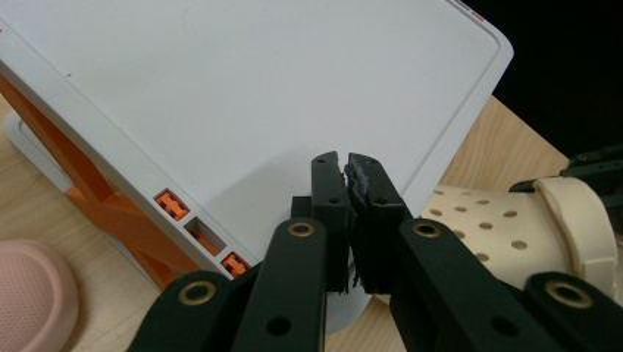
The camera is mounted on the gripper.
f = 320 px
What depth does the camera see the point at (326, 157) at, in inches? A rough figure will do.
4 inches

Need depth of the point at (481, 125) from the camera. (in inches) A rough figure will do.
18 inches

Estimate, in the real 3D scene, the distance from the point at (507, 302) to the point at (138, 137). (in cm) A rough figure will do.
10 centimetres

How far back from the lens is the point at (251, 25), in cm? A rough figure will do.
14 centimetres

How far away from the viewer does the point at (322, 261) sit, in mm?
61 millimetres

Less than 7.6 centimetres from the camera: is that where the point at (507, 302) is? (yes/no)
Yes

